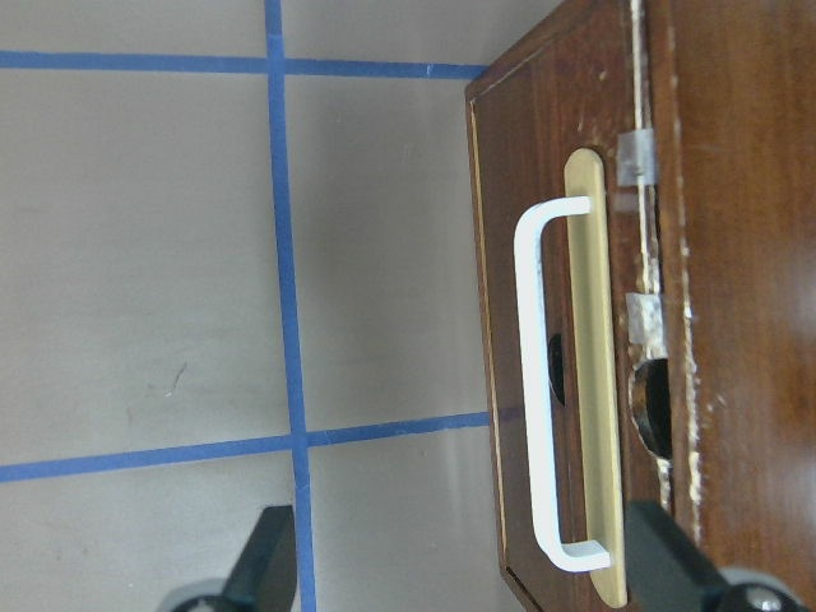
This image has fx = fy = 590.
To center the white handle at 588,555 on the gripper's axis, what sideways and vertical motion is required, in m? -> 0.06 to the right / 0.06 down
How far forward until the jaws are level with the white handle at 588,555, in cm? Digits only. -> 9
